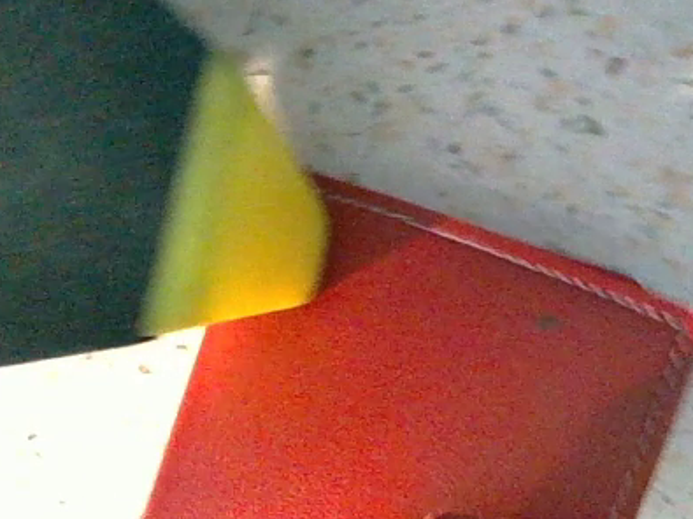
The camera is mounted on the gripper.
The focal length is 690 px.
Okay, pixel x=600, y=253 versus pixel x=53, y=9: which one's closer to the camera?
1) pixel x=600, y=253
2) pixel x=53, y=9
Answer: 2
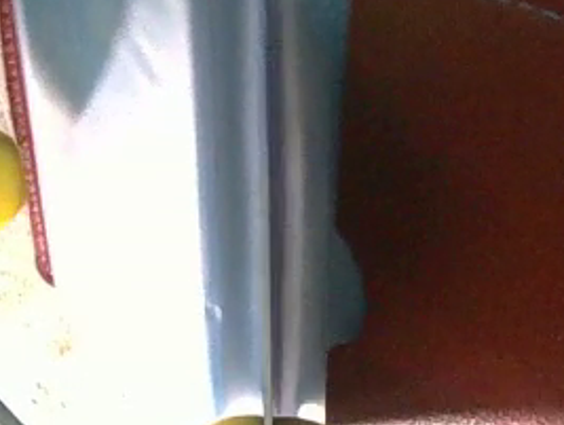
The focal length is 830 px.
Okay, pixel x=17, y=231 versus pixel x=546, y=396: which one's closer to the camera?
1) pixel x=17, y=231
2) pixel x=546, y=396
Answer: 2
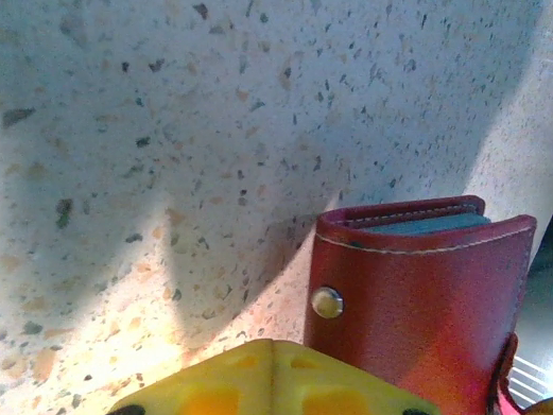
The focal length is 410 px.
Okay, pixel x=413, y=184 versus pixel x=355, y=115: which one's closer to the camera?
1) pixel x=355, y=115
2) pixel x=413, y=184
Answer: 1
